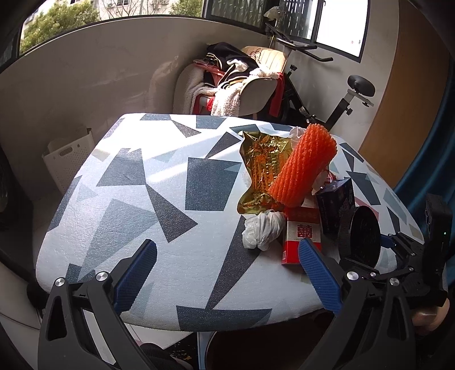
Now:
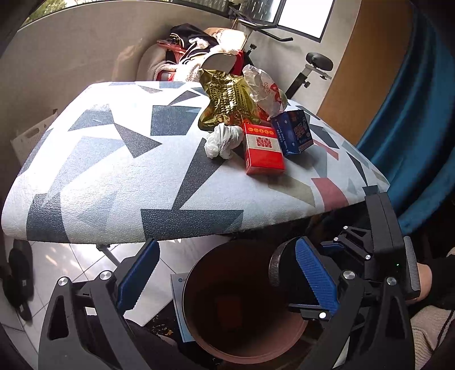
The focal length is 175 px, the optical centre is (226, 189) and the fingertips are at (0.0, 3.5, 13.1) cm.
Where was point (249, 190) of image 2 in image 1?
[281, 287]
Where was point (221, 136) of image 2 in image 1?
[261, 231]
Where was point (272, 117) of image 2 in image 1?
[317, 194]
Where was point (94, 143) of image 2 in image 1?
[125, 211]
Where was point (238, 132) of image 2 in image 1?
[279, 223]
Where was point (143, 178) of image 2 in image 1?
[178, 271]
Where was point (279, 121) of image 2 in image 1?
[324, 199]
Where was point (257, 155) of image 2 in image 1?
[295, 249]
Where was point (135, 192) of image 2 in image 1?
[171, 287]
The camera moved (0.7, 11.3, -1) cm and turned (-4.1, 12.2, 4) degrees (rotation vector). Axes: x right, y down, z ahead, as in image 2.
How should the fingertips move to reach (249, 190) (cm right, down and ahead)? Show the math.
Match in image 1: (281, 287)
Lens distortion: too large to triangulate
Estimated depth ~ 23.6 cm
Right of the camera = (x - centre x) * depth / focal length = (249 - 226) * 23.6 / 175 = 3.1 cm
Down from the camera = (y - centre y) * depth / focal length = (190 - 189) * 23.6 / 175 = 0.1 cm
From the fingertips = (right, down, depth) - fingertips = (3.1, 0.1, 23.6) - (0.0, 3.5, 13.1) = (3.1, -3.4, 10.5) cm
Between the fingers? no
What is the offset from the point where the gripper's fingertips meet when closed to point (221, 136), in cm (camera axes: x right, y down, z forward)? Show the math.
Match in image 1: (261, 231)
Lens distortion: small
Corrected for the turn = (261, 231) rotated by (4.1, -12.2, -4) degrees = (225, 216)
Shift in y = 216 - 136 = 80 px
Pixels from centre = 216 - 189 = 27 px
Depth = (focal length * move down - pixels from centre * move ahead) / shift = (175 * 11.3 - 27 * (-1)) / 80 = (1977.5 - (-27)) / 80 = 2004.5 / 80 = 25.1 cm
Right of the camera ~ -0.7 cm
Down from the camera ~ -7.8 cm
From the fingertips = (right, down, depth) - fingertips = (-0.7, -7.8, 25.1) - (0.0, 3.5, 13.1) = (-0.7, -11.3, 12.0) cm
Between the fingers? no
